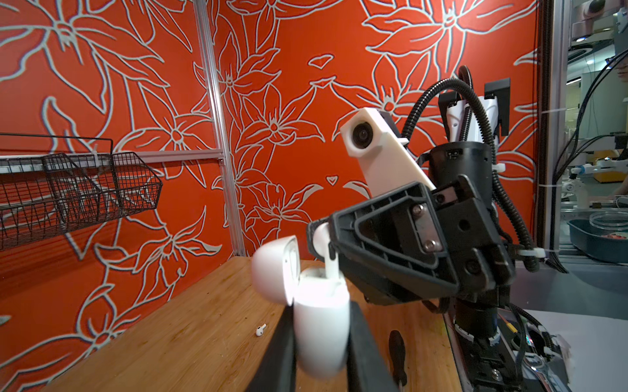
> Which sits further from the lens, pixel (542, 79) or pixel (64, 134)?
Pixel (542, 79)
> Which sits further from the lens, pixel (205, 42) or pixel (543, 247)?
Pixel (205, 42)
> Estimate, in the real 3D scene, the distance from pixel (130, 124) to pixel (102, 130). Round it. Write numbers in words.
Seven centimetres
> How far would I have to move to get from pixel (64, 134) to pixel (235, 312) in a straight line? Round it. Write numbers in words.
Fifty-three centimetres
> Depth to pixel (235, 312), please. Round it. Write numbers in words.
Fifty-five centimetres
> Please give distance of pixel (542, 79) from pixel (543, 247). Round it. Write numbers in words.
Forty centimetres
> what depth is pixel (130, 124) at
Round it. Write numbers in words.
Fifty-nine centimetres
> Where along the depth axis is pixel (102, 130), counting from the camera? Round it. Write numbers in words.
Fifty-three centimetres
